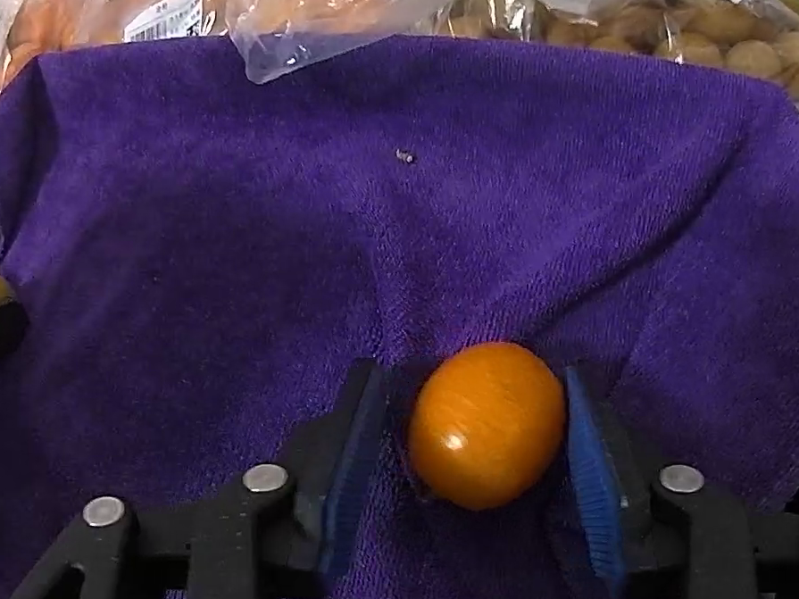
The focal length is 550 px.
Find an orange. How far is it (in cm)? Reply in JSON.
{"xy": [488, 418], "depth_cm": 10.1}
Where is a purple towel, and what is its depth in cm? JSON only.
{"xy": [205, 241], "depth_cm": 16.6}
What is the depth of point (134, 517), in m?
0.064
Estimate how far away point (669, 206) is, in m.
0.139
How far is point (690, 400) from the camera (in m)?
0.116
